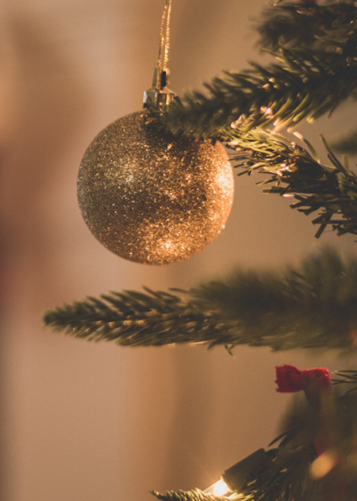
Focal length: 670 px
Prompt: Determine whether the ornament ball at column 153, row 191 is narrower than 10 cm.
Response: yes

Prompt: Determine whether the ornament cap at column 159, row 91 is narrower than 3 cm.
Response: yes

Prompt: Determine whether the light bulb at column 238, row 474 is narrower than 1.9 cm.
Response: yes

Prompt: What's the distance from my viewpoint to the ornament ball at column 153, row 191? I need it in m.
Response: 0.274 m

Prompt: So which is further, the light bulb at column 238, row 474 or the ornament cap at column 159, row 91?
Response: the ornament cap

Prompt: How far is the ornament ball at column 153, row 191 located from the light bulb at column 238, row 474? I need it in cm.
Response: 11.5 cm

